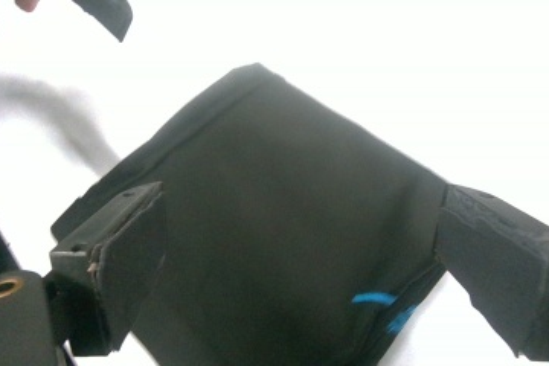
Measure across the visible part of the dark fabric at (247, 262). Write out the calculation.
Real size ~ 19.3 cm
Edge pixels: (149, 348), (384, 144)
Apparent size = sqrt((384 - 149)**2 + (348 - 144)**2) = 311 px
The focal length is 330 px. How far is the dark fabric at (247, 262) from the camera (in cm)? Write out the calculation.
Distance from the camera = focal length * real size / apparent size = 330 * 19.3 / 311 = 20.5 cm
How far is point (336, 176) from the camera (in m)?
0.218
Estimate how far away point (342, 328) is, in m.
0.170
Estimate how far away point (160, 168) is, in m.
0.222
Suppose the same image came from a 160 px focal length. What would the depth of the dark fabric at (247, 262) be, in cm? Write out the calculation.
Distance from the camera = focal length * real size / apparent size = 160 * 19.3 / 311 = 9.9 cm
